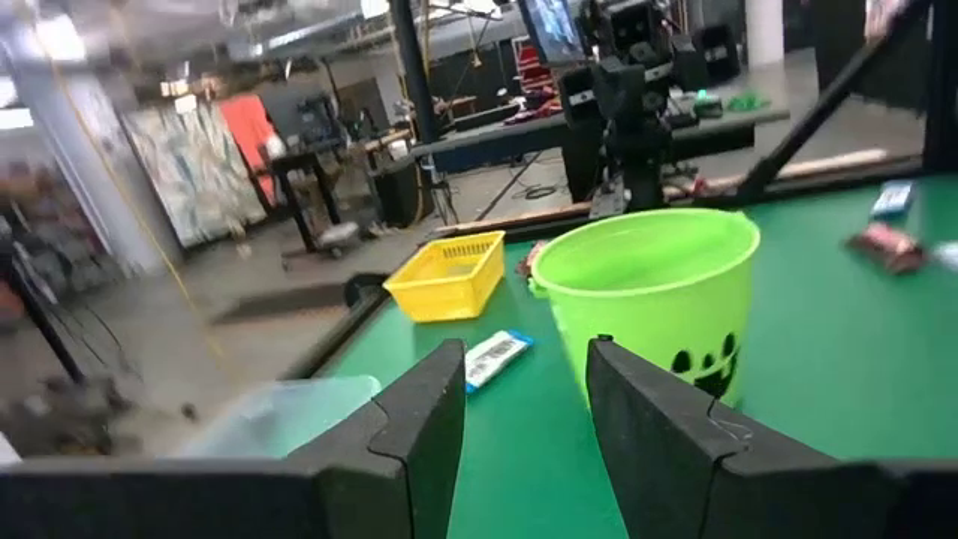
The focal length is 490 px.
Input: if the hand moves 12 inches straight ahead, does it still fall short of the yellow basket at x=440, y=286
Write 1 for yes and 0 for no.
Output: 1
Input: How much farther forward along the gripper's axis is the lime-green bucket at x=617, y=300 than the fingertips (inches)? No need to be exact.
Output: I'd say 6 inches.
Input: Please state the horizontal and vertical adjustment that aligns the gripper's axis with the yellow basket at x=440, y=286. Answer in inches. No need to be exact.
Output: Move the gripper 2 inches left and 6 inches down.
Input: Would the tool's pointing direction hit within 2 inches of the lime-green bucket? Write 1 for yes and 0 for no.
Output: 0
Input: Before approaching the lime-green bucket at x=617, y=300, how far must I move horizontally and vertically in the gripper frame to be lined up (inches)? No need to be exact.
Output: You'd move 3 inches right and 2 inches down.
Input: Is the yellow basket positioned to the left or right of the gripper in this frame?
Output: The yellow basket? left.
